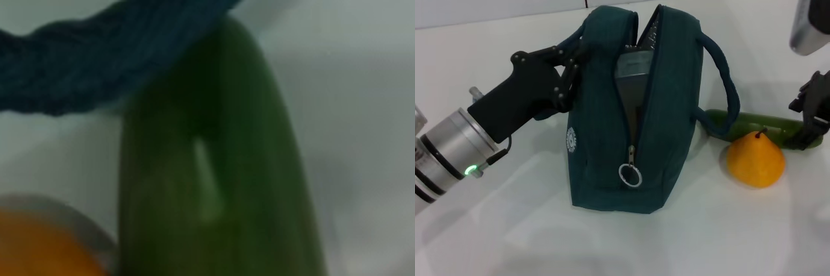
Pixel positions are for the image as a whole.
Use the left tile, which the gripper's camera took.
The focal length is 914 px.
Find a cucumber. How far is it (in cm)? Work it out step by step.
Position in the image: (232, 247)
Endpoints: (118, 269), (317, 227)
Apparent size = sqrt((317 - 118)**2 + (269 - 227)**2) = 203 px
Real size ~ 4.6 cm
Depth = focal length * real size / apparent size = 914 * 4.6 / 203 = 20.7 cm
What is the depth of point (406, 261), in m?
0.24
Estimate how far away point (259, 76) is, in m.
0.21
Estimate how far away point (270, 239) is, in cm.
19.9
